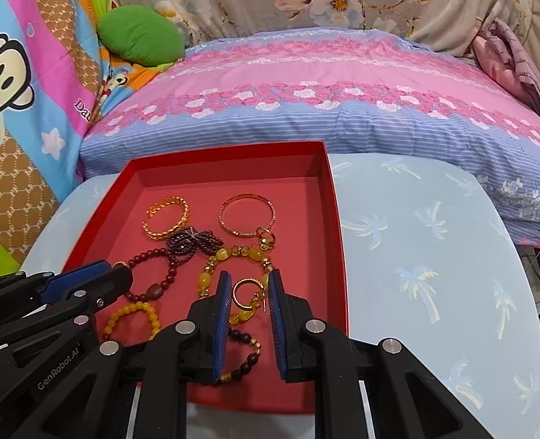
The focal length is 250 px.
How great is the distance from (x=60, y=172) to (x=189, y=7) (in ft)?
2.905

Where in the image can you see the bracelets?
[164,217]

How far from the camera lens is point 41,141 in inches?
11.39

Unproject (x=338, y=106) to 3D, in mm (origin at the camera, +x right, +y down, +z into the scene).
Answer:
(104, -166, 334)

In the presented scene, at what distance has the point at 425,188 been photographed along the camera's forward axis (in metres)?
0.255

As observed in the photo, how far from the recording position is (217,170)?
0.946ft

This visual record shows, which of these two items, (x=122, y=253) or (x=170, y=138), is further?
(x=170, y=138)

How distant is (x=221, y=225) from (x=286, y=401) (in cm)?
17.3

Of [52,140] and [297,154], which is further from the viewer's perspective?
[52,140]

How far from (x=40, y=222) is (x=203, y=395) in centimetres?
39.2

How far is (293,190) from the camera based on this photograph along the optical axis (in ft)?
0.902

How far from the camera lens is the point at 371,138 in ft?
1.058

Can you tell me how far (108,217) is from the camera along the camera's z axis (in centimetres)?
24.2

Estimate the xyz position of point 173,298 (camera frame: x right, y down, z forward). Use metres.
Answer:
(-0.084, 0.070, 0.202)

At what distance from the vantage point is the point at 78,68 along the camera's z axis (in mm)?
393

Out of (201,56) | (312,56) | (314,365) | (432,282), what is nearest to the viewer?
(314,365)

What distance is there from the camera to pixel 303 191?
272 mm

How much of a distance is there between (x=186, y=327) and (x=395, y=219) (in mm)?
223
